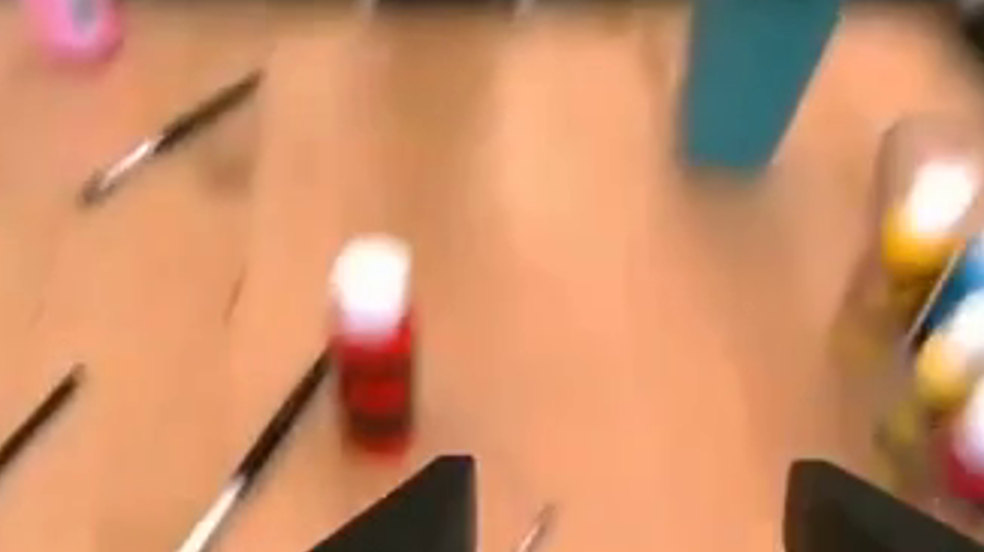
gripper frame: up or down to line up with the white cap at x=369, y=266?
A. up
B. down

B

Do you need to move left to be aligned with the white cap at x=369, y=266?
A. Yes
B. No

A

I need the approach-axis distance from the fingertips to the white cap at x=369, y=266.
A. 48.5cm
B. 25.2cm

B

